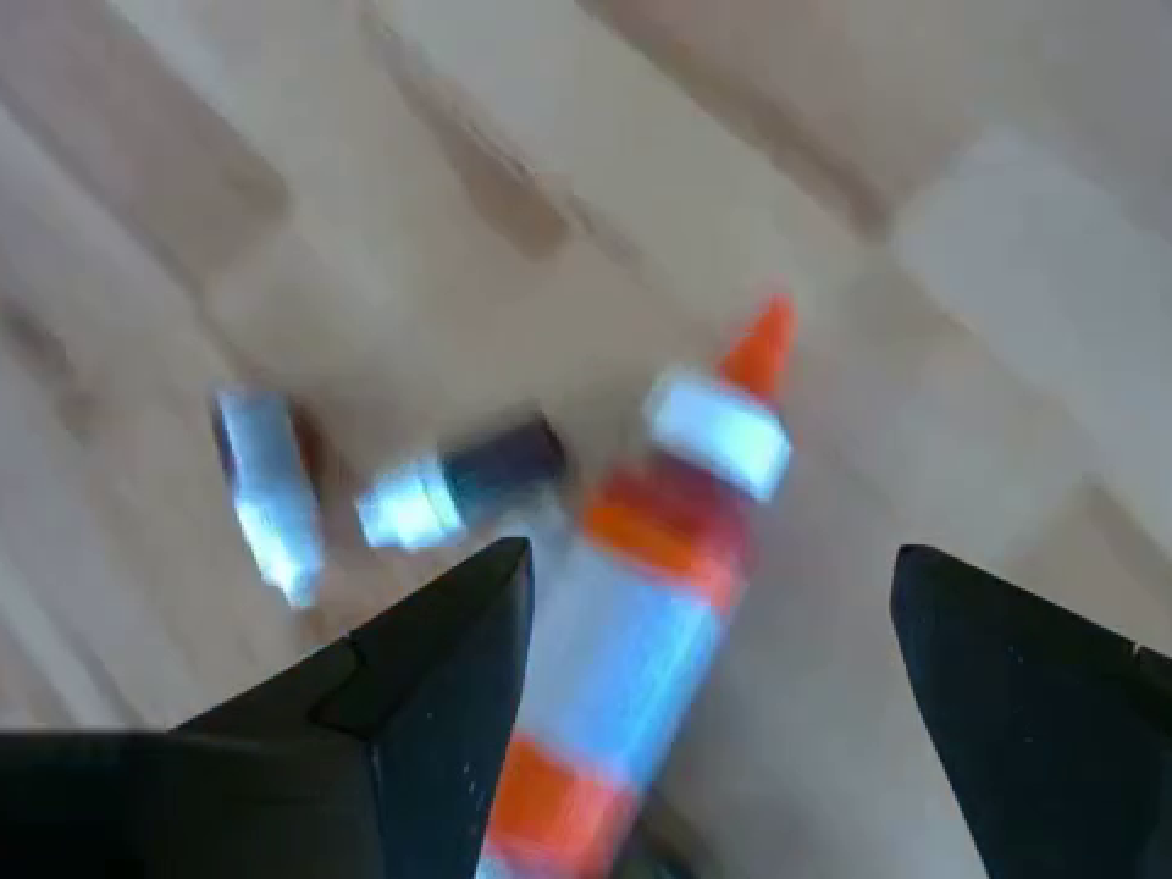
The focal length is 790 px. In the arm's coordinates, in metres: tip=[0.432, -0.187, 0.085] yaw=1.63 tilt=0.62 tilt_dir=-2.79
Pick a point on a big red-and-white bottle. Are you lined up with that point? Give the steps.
Big red-and-white bottle: pixel (633, 621)
Going straight down, the gripper lands at: (768, 604)
Offset right in the picture ≈ -0.022 m
Offset up in the picture ≈ -0.004 m
Picture right, in the arm's axes = (cos(yaw), sin(yaw)) = (cos(1.63), sin(1.63)) = (-0.059, 0.998)
Picture up, in the arm's axes = (-sin(yaw), cos(yaw)) = (-0.998, -0.059)
Move = offset right · picture right + offset up · picture up = -0.022 · (-0.059, 0.998) + (-0.004) · (-0.998, -0.059) = (0.005, -0.022) m
Target = tip + move = (0.432, -0.187) + (0.005, -0.022) = (0.437, -0.209) m
Length of the move = √(0.005² + (-0.022)²) = 0.023 m
Lined up (within 0.02 m)? 0.023 ≥ 0.02, so no
